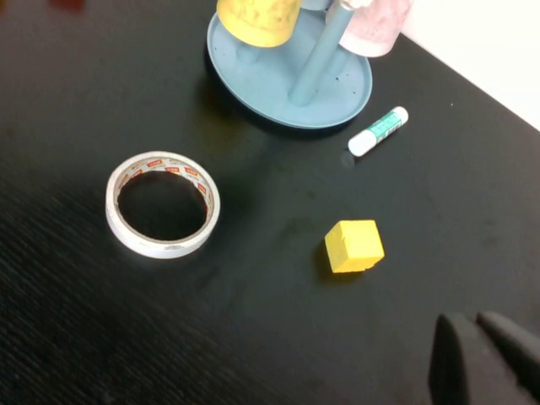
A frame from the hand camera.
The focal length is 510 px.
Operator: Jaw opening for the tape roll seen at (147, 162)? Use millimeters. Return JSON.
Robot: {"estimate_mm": 95}
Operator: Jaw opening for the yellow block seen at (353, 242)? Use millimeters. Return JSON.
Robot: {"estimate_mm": 50}
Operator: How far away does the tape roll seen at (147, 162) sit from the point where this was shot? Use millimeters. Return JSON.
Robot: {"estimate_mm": 445}
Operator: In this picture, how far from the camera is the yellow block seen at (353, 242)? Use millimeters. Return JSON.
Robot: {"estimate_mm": 455}
